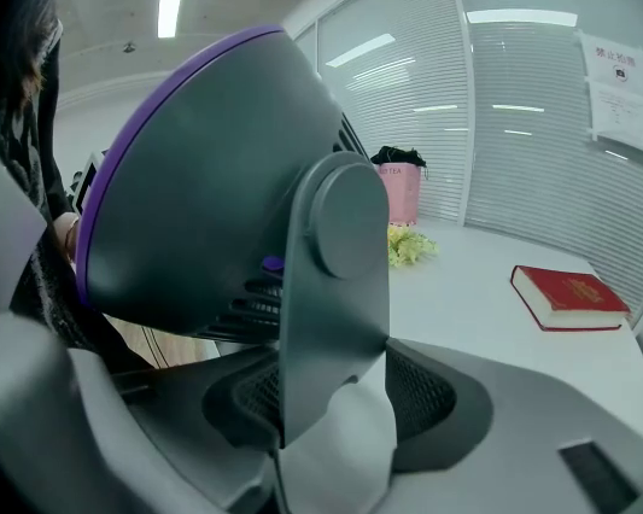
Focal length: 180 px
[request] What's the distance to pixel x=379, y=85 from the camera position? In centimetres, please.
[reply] 78.1
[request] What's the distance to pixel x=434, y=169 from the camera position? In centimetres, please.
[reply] 74.0
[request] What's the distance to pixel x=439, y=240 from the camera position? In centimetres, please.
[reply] 57.4
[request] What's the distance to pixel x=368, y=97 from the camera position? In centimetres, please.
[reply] 86.7
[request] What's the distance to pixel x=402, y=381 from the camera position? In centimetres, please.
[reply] 7.4
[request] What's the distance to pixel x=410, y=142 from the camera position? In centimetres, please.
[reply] 78.7
